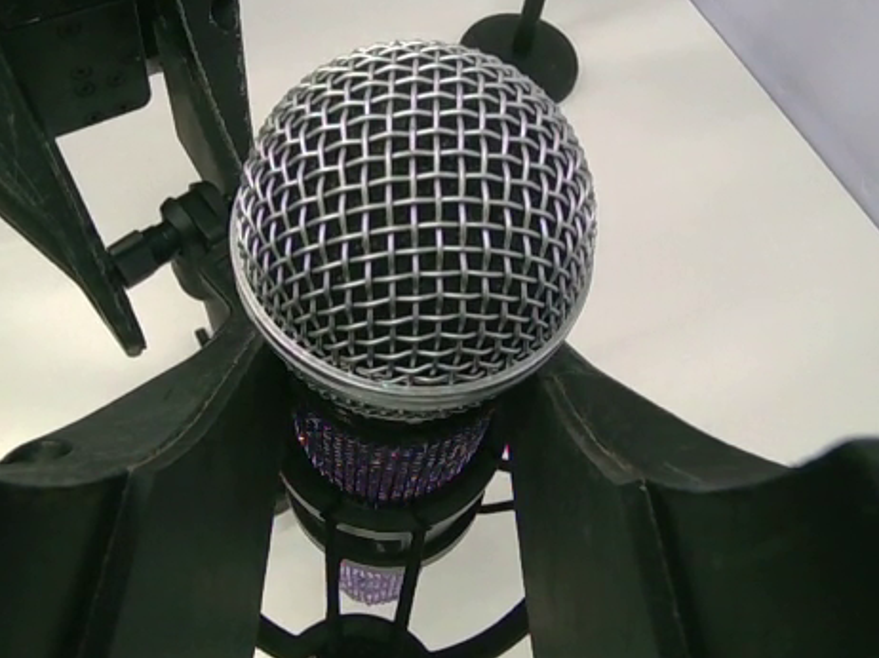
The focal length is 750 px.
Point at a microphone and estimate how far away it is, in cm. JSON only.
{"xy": [413, 227], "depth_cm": 9.3}
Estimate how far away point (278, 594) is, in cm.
43.0
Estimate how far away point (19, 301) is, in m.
0.51
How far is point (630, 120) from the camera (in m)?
0.65
